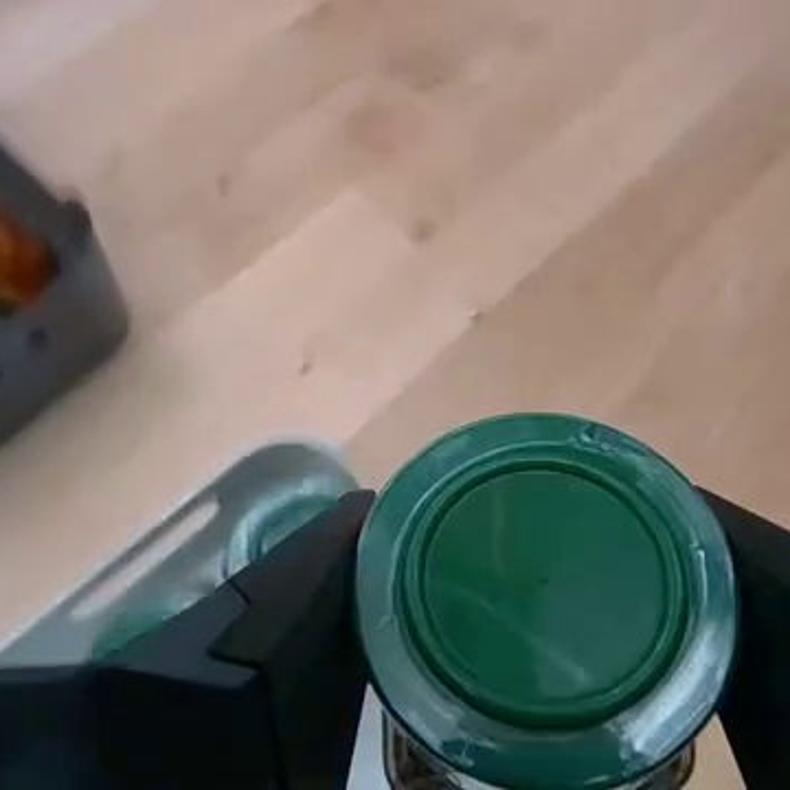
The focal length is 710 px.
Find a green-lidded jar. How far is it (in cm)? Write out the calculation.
Position in the image: (547, 582)
Edges: (358, 601), (736, 601)
Span in the image = 736 − 358 = 378 px
Actual span ≈ 4.2 cm
Depth = focal length × actual span / span in the image = 710 × 4.2 / 378 = 7.9 cm
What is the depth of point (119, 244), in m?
0.33
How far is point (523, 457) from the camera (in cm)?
8.8
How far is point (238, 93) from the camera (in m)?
0.36
